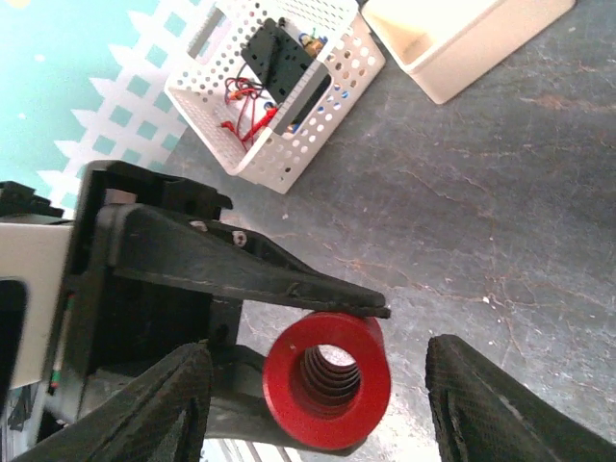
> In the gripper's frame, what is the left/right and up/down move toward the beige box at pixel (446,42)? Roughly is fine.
103 mm to the right and 72 mm up
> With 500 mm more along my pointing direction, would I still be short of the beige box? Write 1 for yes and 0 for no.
0
